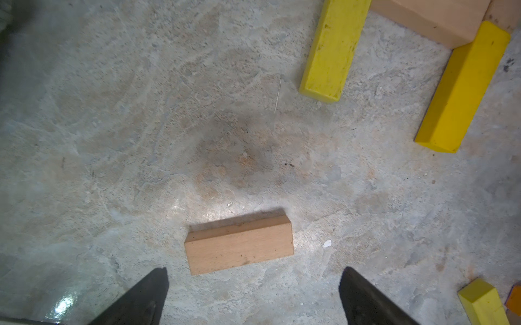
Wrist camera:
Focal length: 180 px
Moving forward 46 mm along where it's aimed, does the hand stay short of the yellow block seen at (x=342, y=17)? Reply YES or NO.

YES

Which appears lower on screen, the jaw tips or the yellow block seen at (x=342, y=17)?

the jaw tips

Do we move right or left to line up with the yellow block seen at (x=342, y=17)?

right

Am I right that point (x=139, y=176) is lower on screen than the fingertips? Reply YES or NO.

NO

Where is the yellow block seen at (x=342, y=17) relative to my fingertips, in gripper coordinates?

62 mm right, 120 mm up, 94 mm forward

